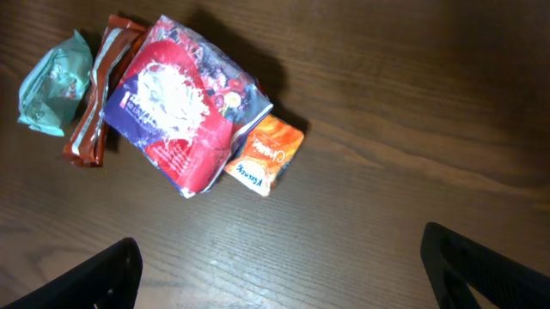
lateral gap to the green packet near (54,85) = 24.0 centimeters to the left
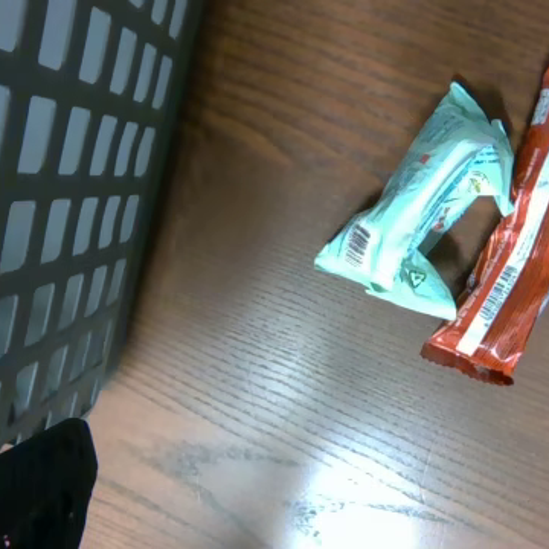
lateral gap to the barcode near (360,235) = 1.8 centimeters to the right
